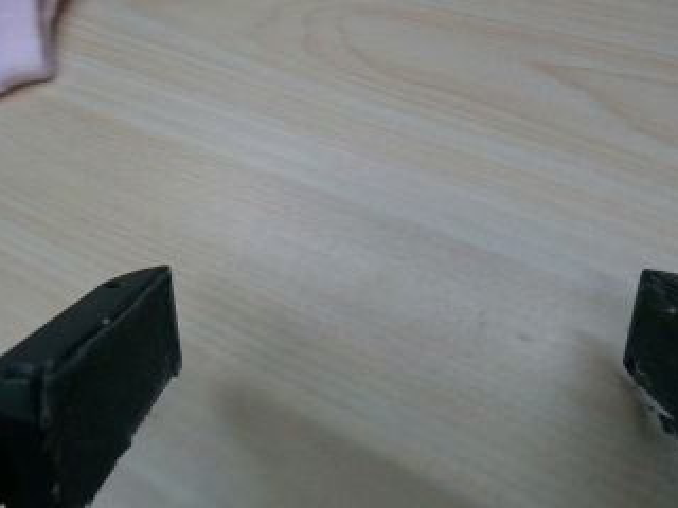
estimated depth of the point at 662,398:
3.0 inches
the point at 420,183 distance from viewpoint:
5.1 inches
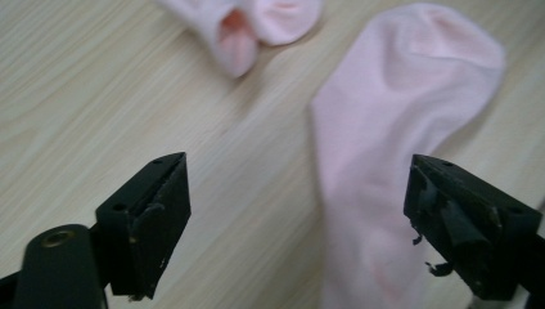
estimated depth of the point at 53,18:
7.9 inches
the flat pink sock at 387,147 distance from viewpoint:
5.9 inches
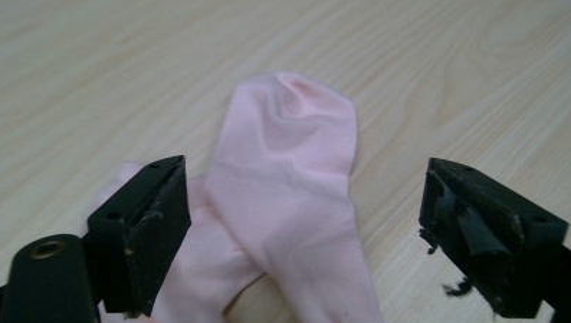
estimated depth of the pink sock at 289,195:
7.3 inches
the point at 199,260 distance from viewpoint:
6.6 inches
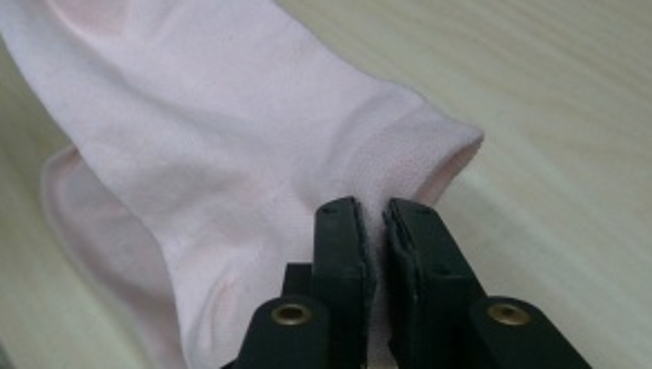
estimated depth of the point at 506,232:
8.3 inches
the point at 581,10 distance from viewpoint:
10.1 inches
